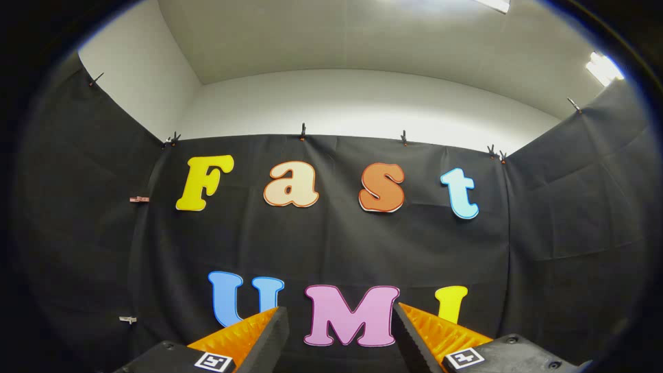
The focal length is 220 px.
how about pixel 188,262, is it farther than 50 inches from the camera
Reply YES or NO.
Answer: NO
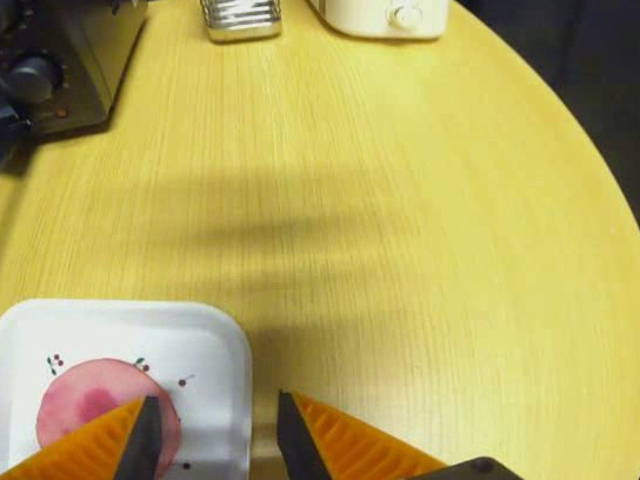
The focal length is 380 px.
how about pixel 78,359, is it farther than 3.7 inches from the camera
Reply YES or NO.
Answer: YES
